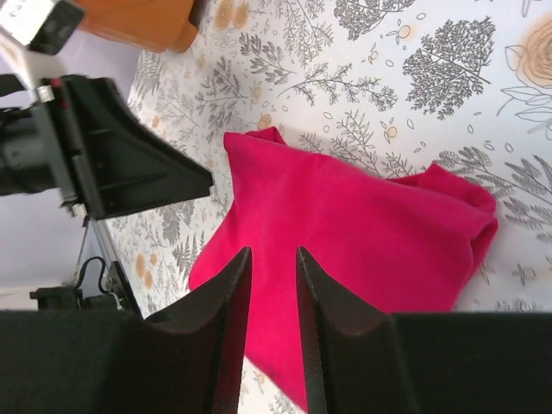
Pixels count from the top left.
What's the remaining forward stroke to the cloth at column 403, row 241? 3.8 centimetres
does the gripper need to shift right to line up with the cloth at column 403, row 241 yes
